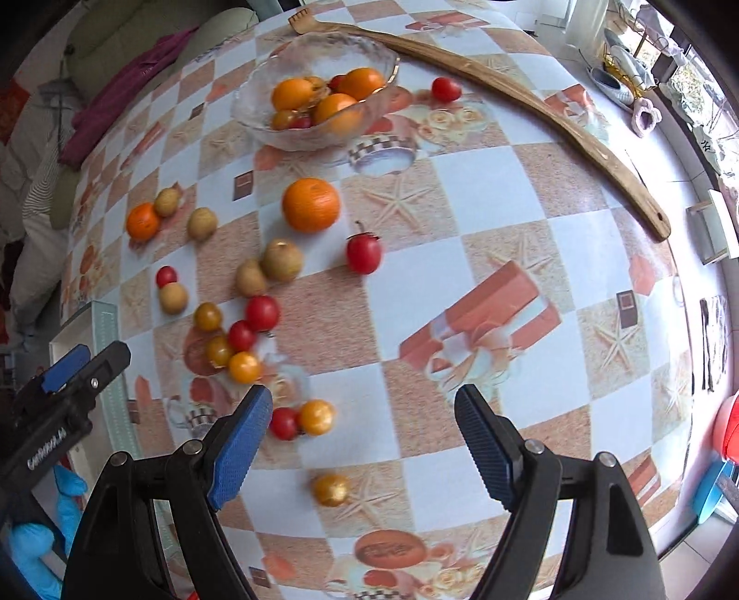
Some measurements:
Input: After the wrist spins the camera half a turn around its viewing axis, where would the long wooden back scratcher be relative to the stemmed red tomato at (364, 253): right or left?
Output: Left.
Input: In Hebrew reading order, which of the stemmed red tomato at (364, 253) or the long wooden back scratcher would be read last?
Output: The stemmed red tomato.
